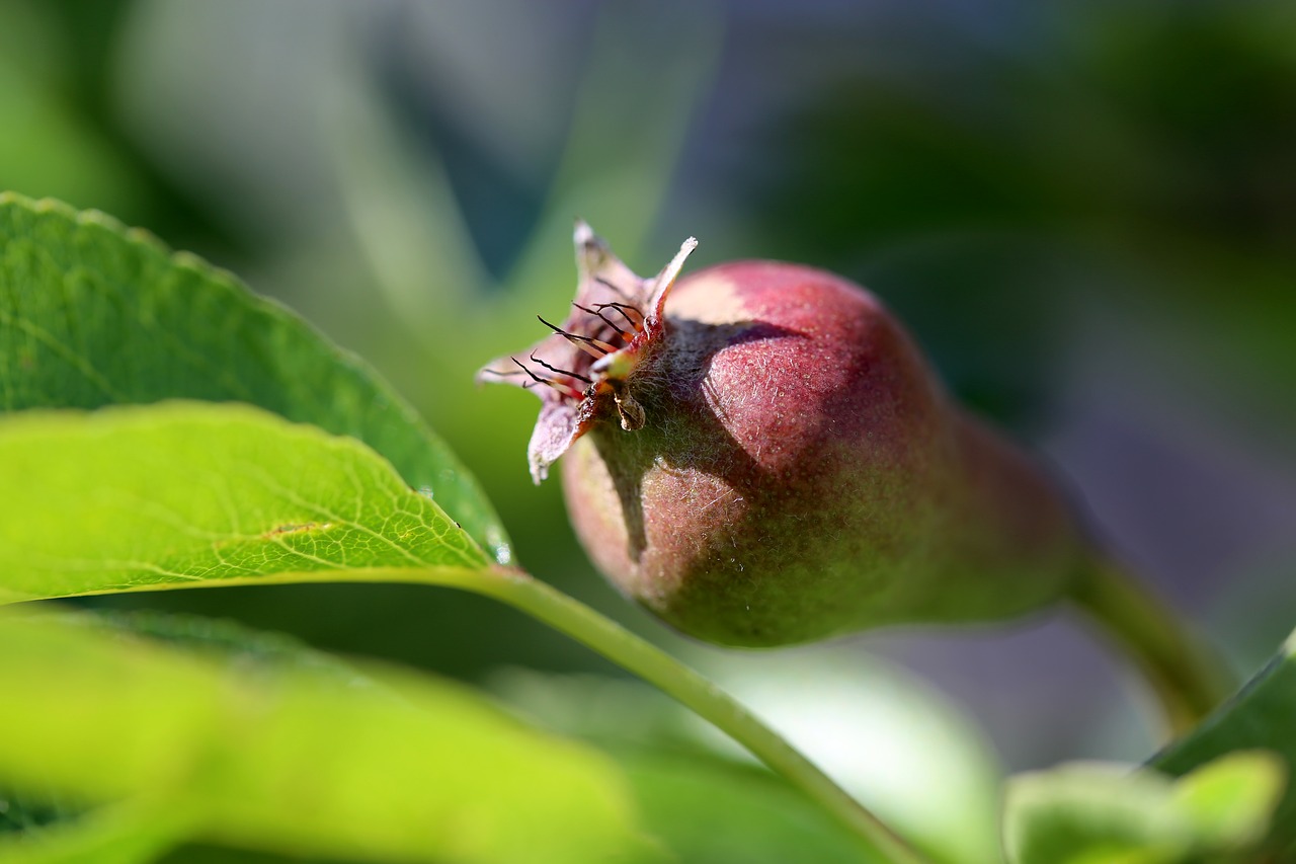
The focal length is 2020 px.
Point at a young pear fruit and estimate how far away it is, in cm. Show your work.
Position in the image: (781, 457)
Endpoints: (500, 359), (1070, 581)
Apparent size = sqrt((1070 - 500)^2 + (581 - 359)^2) = 612 px
Actual size ≈ 2.9 cm
Distance = focal length * actual size / apparent size = 2020 * 2.9 / 612 = 9.6 cm
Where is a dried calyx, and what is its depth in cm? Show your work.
Position in the image: (591, 349)
Endpoints: (532, 476), (690, 238)
Apparent size = sqrt((690 - 532)^2 + (476 - 238)^2) = 286 px
Actual size ≈ 1.4 cm
Distance = focal length * actual size / apparent size = 2020 * 1.4 / 286 = 9.9 cm
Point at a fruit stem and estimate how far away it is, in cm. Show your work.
Position in the image: (1155, 643)
Endpoints: (1090, 566), (1211, 710)
Apparent size = sqrt((1211 - 1090)^2 + (710 - 566)^2) = 188 px
Actual size ≈ 1.1 cm
Distance = focal length * actual size / apparent size = 2020 * 1.1 / 188 = 11.8 cm
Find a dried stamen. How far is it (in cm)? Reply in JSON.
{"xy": [583, 341], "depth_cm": 9.7}
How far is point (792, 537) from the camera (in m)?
0.092
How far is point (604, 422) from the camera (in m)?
0.094
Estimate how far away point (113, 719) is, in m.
0.081
